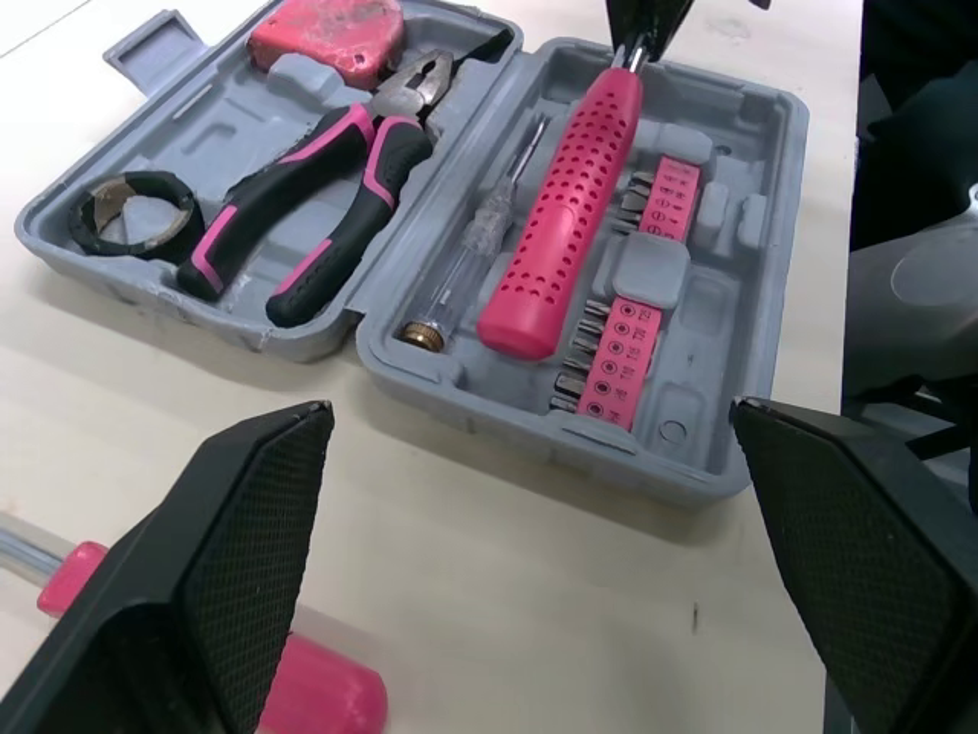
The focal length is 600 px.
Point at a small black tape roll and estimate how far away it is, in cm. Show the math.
Location: (97, 207)
Opposite edges: (70, 206), (202, 221)
Size in the image = √((202 − 70)² + (221 − 206)²) = 133 px
Real size ≈ 4.5 cm
Distance from the camera = focal length × real size ÷ size in the image = 600 × 4.5 ÷ 133 = 20.3 cm
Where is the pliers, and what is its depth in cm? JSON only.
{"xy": [382, 129], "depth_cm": 23.0}
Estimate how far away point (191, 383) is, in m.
0.184
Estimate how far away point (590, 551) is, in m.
0.157
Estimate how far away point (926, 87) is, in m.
0.808
